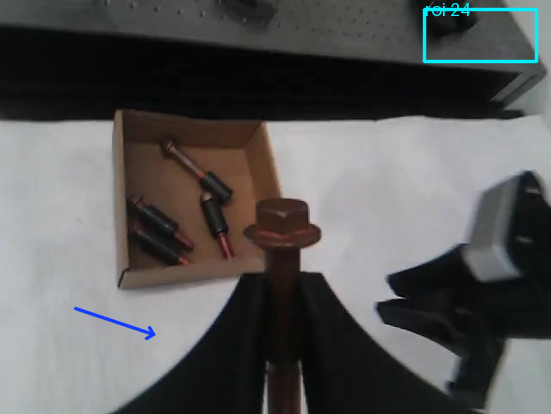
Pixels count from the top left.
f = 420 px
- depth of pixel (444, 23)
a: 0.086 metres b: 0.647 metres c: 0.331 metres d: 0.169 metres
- b
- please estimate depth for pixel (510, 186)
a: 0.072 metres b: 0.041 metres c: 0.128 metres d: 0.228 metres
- d
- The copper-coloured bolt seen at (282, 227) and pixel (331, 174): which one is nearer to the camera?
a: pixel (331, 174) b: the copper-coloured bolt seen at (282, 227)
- b
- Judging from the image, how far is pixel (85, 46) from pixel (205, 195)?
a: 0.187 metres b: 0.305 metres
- a
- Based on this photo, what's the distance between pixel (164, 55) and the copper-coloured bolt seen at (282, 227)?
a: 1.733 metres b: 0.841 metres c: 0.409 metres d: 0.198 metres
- c
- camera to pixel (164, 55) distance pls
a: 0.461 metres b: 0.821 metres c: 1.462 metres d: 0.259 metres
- a
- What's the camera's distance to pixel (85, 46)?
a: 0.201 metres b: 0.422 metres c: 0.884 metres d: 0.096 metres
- b
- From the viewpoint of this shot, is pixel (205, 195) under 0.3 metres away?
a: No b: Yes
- a
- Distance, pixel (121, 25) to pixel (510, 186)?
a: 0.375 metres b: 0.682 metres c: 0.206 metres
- a
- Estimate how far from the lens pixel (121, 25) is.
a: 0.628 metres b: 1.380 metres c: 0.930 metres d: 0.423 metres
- d
